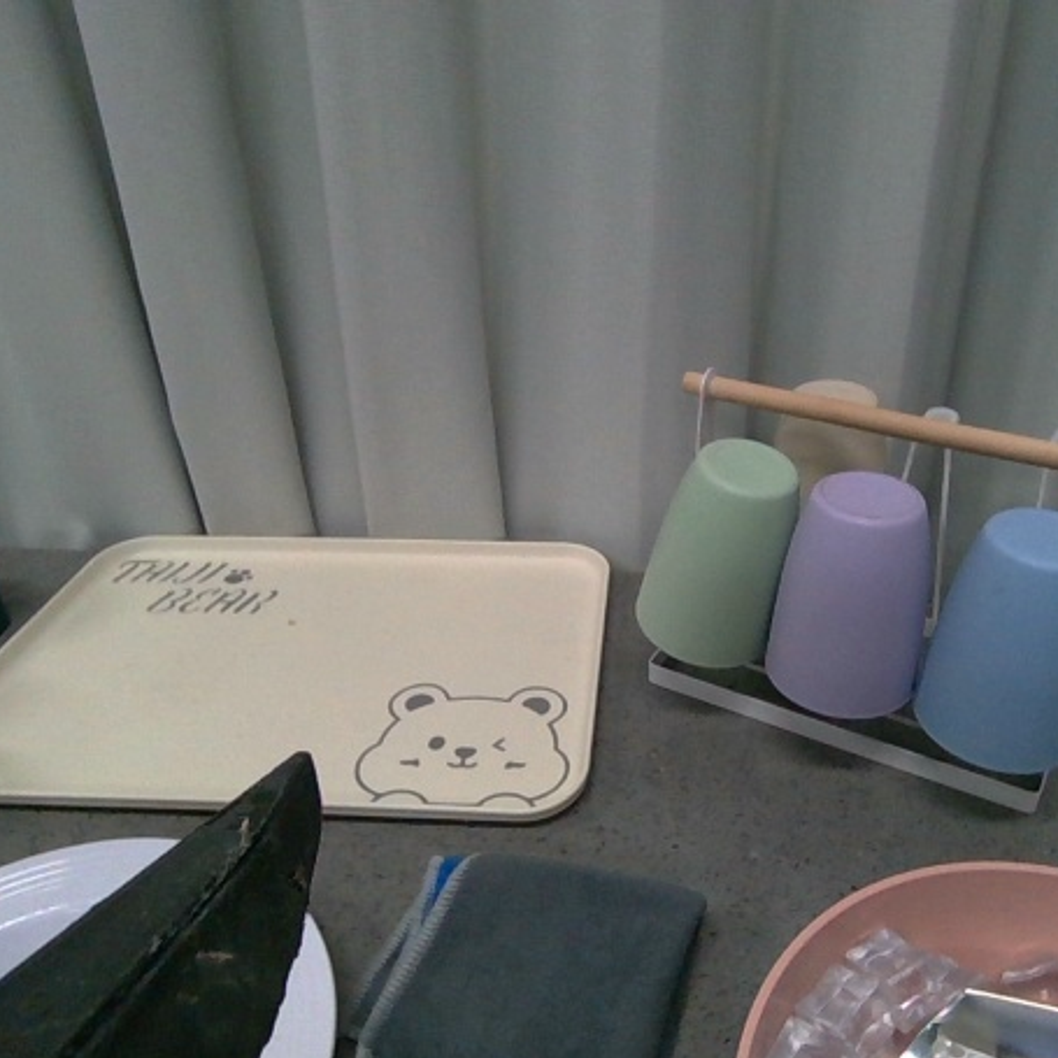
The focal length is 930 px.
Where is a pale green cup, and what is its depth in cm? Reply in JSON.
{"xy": [705, 603], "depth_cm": 48.5}
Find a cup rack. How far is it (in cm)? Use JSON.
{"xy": [891, 742], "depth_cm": 50.0}
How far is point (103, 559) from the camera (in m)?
0.692
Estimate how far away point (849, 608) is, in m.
0.437
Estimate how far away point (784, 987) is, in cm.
29.1
